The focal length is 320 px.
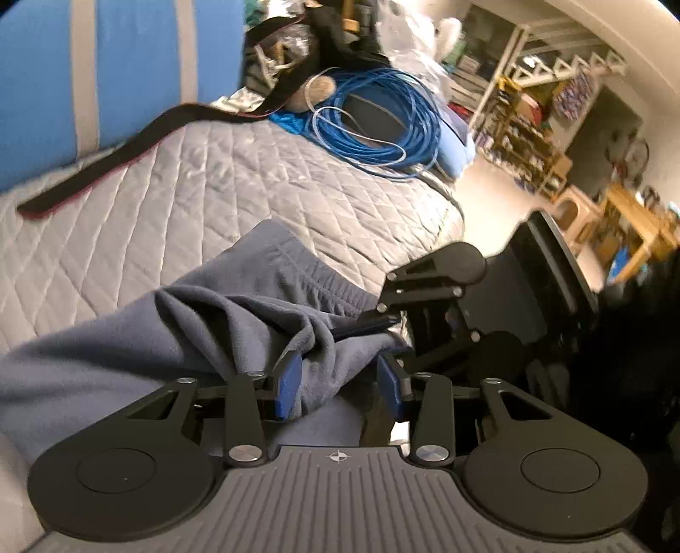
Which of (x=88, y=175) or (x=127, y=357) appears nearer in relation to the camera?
(x=127, y=357)

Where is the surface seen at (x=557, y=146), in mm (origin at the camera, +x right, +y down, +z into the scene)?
(2554, -1631, 2750)

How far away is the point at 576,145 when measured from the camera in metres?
2.726

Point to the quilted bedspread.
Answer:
(212,192)

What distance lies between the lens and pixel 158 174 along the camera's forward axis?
0.389 metres

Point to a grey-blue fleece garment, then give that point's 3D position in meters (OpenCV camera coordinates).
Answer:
(212,323), at (-0.079, 0.023, 0.189)

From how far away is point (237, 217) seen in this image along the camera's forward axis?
14.70 inches

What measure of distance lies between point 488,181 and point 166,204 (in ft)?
9.062

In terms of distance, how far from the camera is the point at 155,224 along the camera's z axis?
0.323m

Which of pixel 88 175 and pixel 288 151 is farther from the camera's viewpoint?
pixel 288 151

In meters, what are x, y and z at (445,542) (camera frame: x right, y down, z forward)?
(0.016, 0.037, 0.033)

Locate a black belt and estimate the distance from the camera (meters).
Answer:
(106, 170), 0.344 meters

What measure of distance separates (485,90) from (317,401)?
3928mm

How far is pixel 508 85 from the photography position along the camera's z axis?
2.609 metres

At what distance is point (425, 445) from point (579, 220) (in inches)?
90.89

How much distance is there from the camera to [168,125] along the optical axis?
0.426 meters

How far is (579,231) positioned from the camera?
67.05 inches

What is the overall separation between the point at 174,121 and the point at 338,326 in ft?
1.511

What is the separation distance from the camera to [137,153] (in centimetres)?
38.8

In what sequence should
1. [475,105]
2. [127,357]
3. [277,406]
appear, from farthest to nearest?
[475,105] > [127,357] > [277,406]
